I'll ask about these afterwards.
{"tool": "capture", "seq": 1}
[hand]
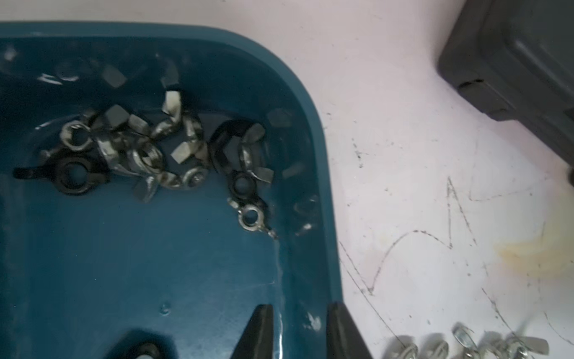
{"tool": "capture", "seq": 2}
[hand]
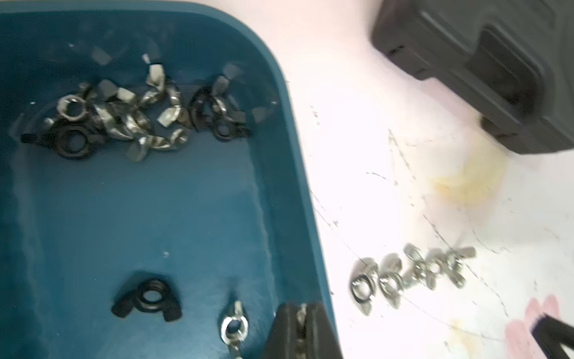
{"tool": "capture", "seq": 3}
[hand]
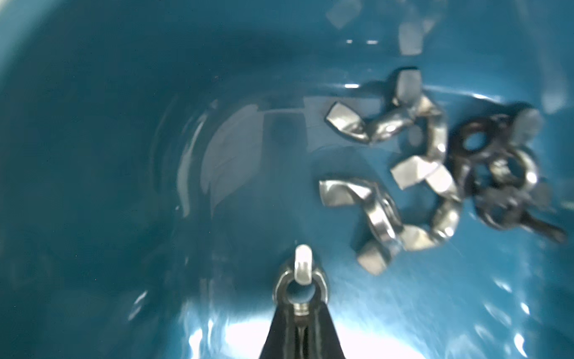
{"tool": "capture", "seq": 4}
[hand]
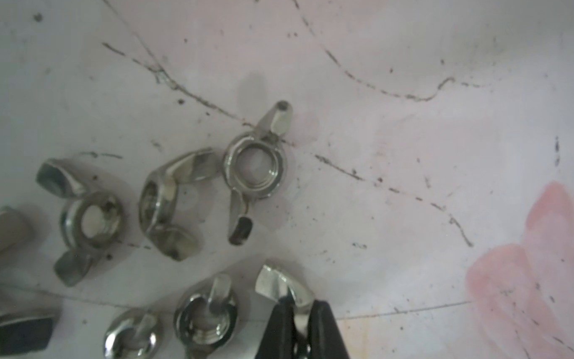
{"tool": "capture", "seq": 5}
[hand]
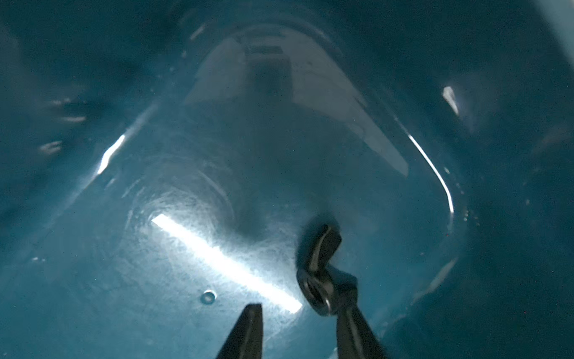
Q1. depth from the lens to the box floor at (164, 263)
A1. 12.2 cm

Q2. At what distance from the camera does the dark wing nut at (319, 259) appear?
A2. 11.9 cm

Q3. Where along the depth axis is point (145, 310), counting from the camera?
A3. 12.8 cm

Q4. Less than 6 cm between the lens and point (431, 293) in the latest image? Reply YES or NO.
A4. NO

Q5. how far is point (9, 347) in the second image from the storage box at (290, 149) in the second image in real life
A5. 17.6 cm

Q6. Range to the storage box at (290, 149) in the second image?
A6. 16.4 cm

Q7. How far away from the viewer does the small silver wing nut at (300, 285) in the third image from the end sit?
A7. 11.2 cm

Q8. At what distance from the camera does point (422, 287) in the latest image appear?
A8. 12.7 cm

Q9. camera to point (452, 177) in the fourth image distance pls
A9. 11.3 cm

